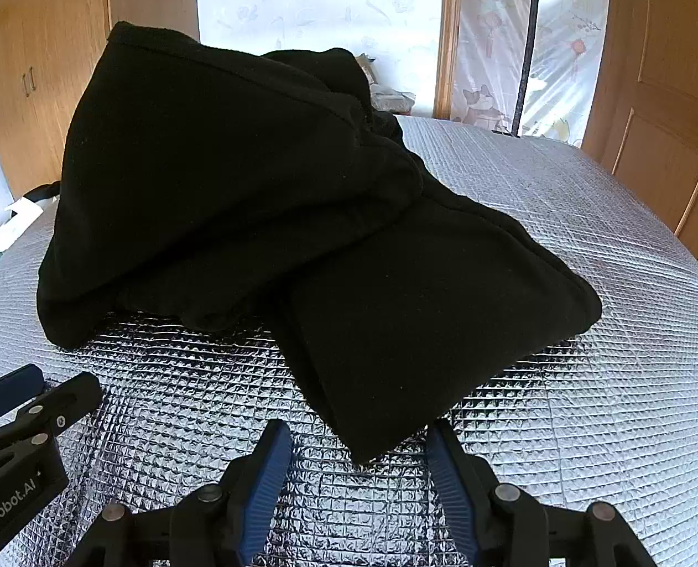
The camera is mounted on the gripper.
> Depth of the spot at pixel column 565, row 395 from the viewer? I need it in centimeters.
I'd say 11.5 centimeters.
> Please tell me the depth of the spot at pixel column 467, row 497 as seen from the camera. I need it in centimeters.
Maybe 6.4 centimeters.
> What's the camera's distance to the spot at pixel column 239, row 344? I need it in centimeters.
The spot at pixel column 239, row 344 sits about 13.9 centimeters away.
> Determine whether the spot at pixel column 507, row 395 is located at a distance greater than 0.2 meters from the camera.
no
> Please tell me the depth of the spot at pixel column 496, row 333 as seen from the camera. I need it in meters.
0.115 meters or so.
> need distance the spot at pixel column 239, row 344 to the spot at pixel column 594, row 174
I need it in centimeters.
roughly 43.6 centimeters
